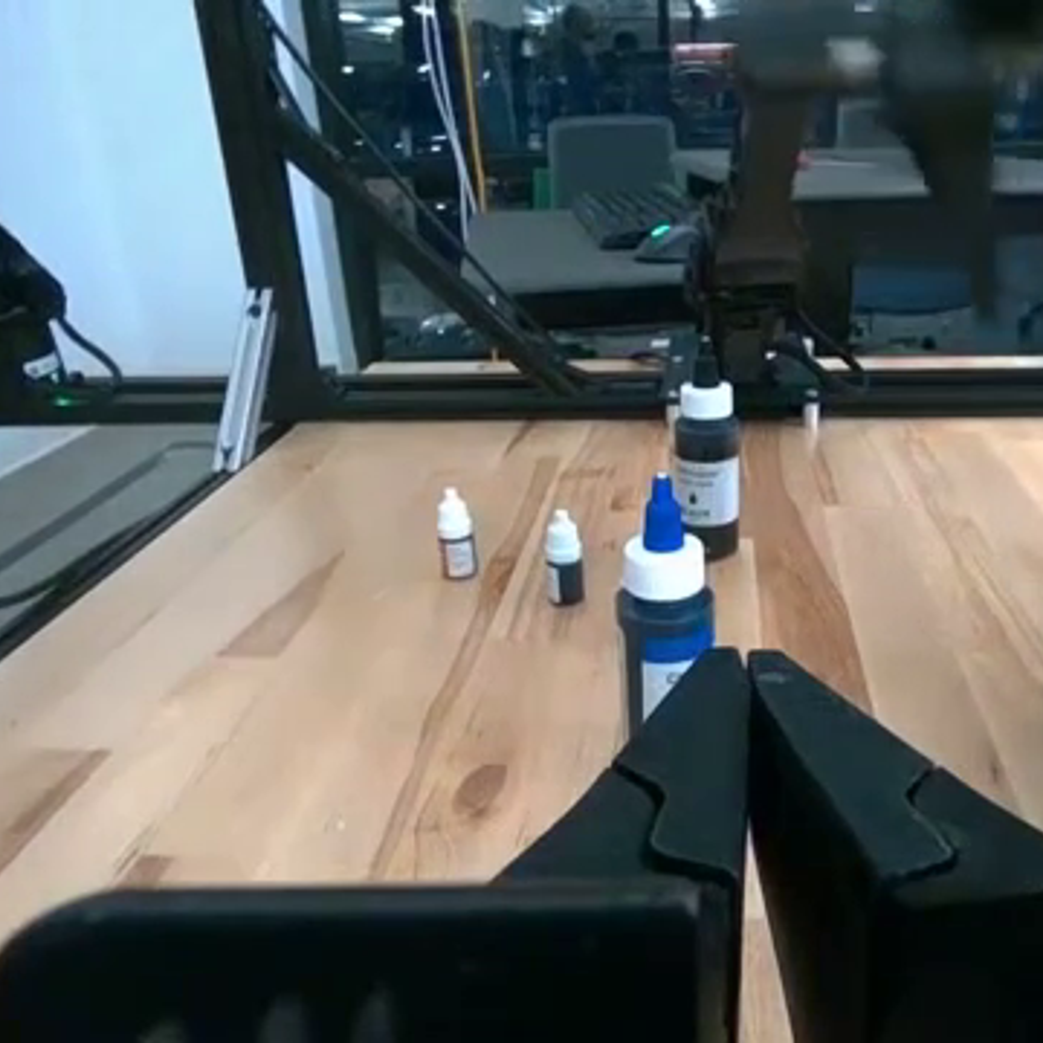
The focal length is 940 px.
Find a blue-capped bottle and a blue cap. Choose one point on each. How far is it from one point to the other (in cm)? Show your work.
Blue-capped bottle: pixel (662, 604), depth ≈ 31.4 cm
Blue cap: pixel (662, 534), depth ≈ 31.3 cm
Gap across the image ≈ 2.3 cm
Depth gap = 31.4 - 31.3 = 0.1 cm
Distance = √(gap across the image² + depth gap²) = √(2.3² + 0.1²) = 2.3 cm
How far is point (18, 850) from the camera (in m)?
0.328
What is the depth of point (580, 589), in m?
0.483
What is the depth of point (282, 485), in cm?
64.5
